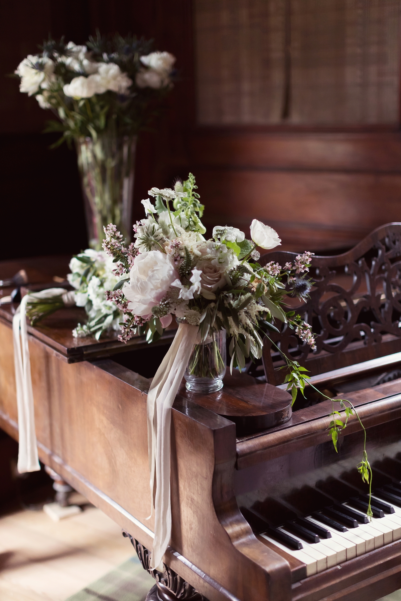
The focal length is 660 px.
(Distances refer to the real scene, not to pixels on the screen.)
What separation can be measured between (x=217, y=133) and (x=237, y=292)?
8.61ft

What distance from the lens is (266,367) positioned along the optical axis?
5.35 ft

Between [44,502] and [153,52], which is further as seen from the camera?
[153,52]

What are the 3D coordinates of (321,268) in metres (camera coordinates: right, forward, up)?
(0.32, 1.75, 0.08)

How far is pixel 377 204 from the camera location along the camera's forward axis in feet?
10.5

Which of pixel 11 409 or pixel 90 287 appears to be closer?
pixel 90 287

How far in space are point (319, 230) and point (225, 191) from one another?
716 mm

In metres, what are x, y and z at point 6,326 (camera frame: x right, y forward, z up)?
(-0.67, 2.28, -0.09)

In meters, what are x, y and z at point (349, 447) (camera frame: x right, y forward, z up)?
(0.36, 1.62, -0.36)

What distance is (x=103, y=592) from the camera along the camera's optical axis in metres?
2.37

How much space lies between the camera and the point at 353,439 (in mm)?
1621

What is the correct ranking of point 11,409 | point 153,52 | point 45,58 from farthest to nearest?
point 153,52
point 45,58
point 11,409

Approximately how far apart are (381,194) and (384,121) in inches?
13.4

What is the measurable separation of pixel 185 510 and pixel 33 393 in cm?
93

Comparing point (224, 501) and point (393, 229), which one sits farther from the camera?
point (393, 229)

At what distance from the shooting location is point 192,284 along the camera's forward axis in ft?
4.62

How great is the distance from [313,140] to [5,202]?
6.54ft

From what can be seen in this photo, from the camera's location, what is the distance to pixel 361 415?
1.54 m

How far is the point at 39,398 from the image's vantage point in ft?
7.20

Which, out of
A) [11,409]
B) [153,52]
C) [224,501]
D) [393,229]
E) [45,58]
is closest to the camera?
[224,501]

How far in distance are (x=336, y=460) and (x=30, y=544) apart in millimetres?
1627

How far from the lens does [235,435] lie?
1376 mm

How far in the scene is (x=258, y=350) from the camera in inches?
59.4
